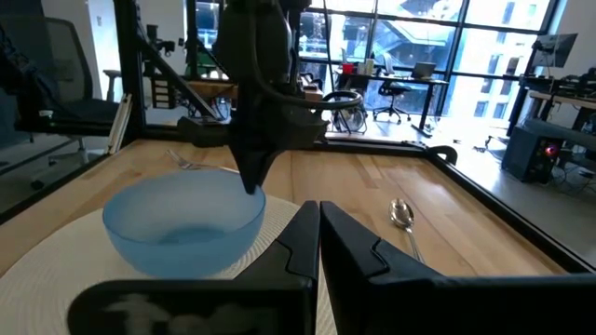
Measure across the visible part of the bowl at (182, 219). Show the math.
Real size ≈ 15.2 cm
Opposite edges: (104, 224), (261, 224)
Size in pixels = 261 - 104 = 157 px
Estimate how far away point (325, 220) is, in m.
0.089
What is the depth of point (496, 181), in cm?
297.8
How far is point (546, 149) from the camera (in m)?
2.853
